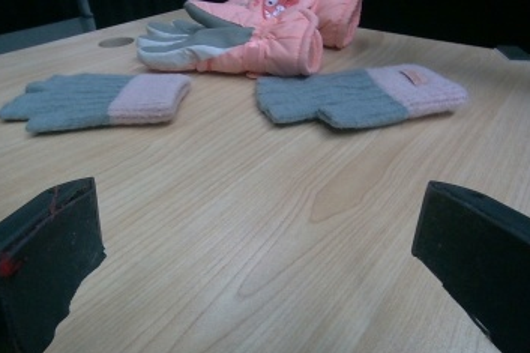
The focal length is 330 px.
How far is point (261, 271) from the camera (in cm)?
15.1
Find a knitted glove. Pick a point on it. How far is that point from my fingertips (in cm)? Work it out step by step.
Where the fingertips would meet: at (254, 202), depth ~ 11.4 cm
Knitted glove: at (86, 101), depth ~ 27.7 cm
Forward = object depth - fingertip depth = 27.7 - 11.4 = 16.3 cm
Right of the fingertips ~ -12.9 cm
Down from the fingertips ~ -7.5 cm
Straight-line distance = sqrt(forward**2 + right**2 + down**2) = sqrt(16.3**2 + (-12.9)**2 + (-7.5)**2) = 22.1 cm
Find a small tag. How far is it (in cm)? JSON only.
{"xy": [415, 77], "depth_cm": 28.2}
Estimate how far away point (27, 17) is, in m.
1.411
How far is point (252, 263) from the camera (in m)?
0.155
